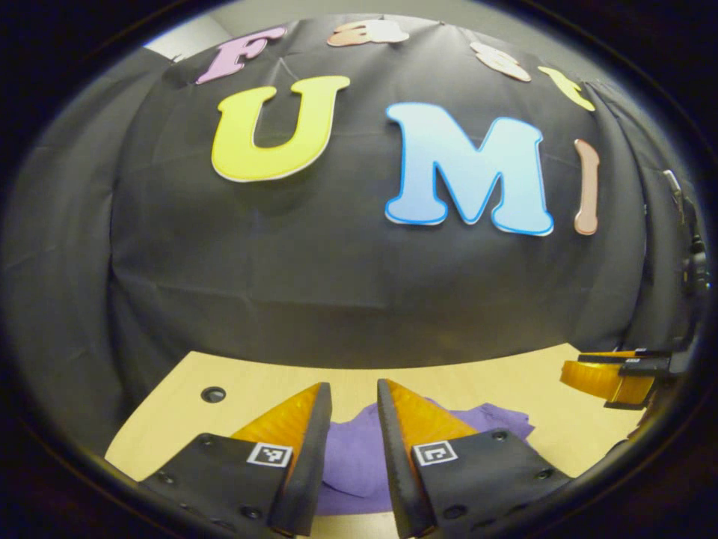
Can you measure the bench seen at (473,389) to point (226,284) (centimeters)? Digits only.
63.7

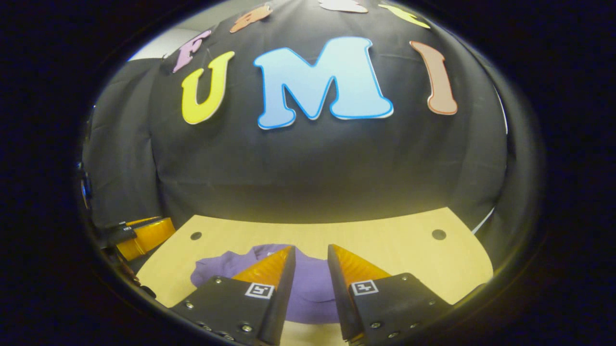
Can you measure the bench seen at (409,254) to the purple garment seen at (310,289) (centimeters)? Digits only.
26.2

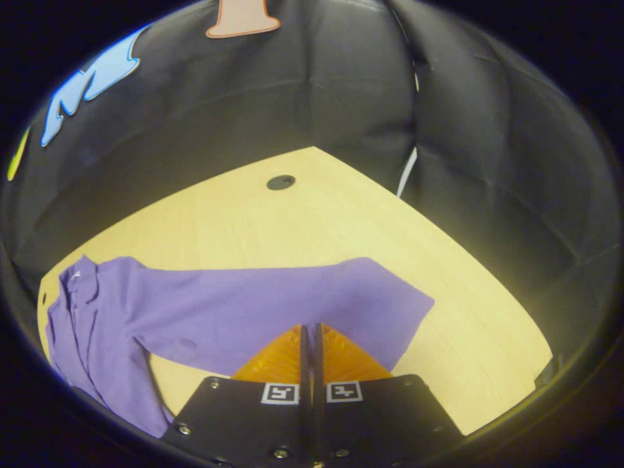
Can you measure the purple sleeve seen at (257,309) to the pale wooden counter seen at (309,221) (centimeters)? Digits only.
14.7

